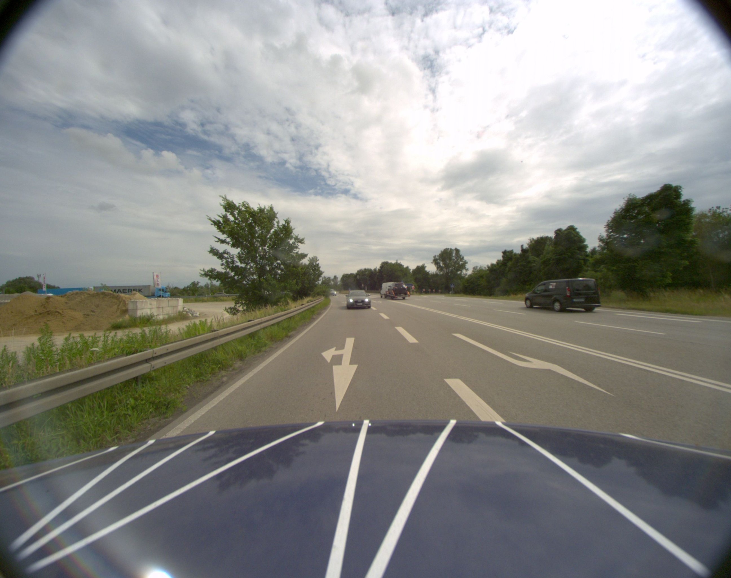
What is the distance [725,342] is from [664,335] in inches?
44.6

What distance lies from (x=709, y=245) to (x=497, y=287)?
27361 millimetres

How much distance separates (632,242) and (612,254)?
3284mm

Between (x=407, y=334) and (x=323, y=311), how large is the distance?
466 inches

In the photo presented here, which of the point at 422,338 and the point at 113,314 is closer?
the point at 422,338

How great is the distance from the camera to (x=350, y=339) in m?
8.58

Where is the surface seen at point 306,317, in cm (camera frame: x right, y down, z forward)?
(-326, 137, 1391)

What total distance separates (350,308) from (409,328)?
978 centimetres

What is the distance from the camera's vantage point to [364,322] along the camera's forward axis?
12858 millimetres

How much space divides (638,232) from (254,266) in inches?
1079

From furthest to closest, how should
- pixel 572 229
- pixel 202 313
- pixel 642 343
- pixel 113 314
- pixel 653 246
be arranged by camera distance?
1. pixel 202 313
2. pixel 572 229
3. pixel 113 314
4. pixel 653 246
5. pixel 642 343

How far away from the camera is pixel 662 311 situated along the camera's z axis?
45.6 feet

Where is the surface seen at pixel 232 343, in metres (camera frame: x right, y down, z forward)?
(-3.08, 1.18, 5.87)

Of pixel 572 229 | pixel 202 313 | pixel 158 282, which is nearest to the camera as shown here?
pixel 572 229

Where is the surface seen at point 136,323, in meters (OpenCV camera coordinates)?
(-20.98, 2.89, 23.38)

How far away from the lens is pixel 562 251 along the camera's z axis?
92.3 feet

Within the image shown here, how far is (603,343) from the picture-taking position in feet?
23.2

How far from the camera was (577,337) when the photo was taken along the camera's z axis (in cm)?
790

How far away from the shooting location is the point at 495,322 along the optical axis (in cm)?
1152

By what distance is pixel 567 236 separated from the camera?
28.3 metres

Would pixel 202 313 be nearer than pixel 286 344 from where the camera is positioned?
No

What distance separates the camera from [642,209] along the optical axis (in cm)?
1937
